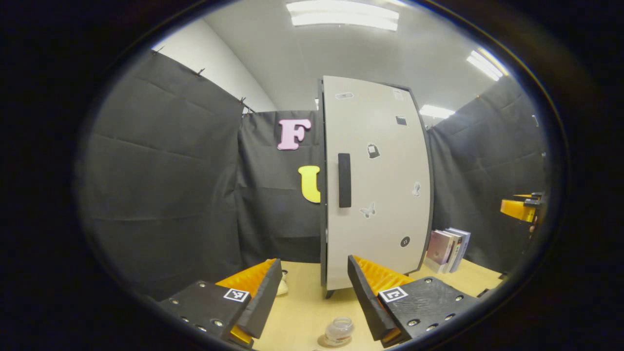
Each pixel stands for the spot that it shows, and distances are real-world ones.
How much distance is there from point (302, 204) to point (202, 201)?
0.658 metres

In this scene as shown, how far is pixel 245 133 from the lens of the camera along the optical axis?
47.04 inches

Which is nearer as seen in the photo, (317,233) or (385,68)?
(317,233)

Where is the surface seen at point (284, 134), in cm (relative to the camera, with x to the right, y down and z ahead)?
(-23.7, -41.9, 128.6)

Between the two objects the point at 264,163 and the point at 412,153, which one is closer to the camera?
the point at 412,153

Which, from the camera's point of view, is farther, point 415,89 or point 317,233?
point 415,89

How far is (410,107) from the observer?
1.383 feet

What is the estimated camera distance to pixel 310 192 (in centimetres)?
108.8

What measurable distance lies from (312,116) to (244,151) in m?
0.716

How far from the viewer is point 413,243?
0.376m

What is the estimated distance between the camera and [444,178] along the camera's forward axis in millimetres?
1038

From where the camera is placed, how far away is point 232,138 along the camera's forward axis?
109.4cm

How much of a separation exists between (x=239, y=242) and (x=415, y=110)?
135.6 centimetres

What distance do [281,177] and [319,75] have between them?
213.5cm

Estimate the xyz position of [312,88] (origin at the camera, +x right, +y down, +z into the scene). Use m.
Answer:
(0.015, -1.858, 2.471)

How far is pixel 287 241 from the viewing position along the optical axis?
0.965m

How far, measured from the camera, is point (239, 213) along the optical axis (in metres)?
1.033
